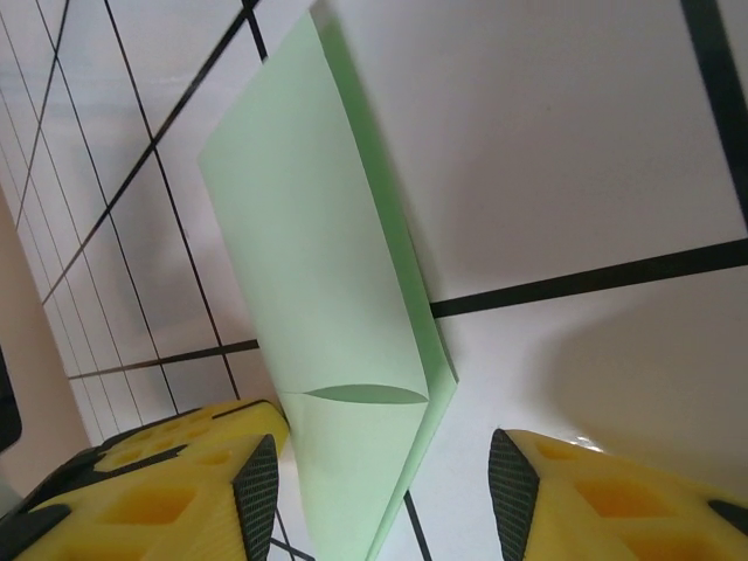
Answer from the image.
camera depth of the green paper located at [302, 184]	140 mm
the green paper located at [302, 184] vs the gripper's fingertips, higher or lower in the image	higher
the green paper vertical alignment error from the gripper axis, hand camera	37 mm up
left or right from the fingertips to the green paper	left
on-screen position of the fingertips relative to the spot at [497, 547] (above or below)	above
